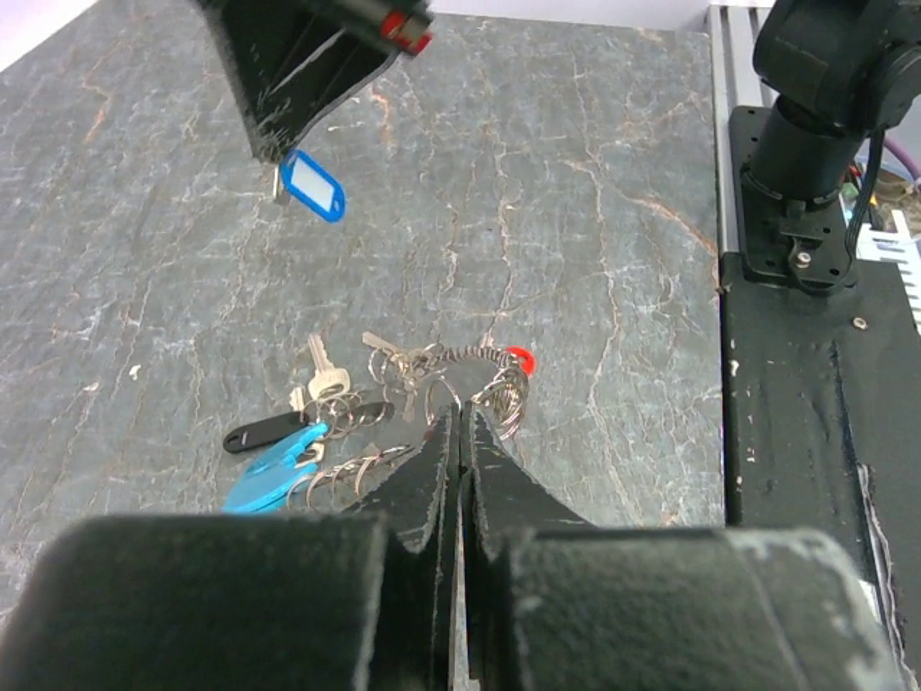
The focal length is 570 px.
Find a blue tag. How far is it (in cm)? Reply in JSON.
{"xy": [311, 186], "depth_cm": 26.6}
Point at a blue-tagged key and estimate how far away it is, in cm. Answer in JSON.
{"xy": [261, 493], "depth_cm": 29.6}
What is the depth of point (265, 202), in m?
0.436
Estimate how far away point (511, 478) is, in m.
0.096
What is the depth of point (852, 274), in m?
0.364
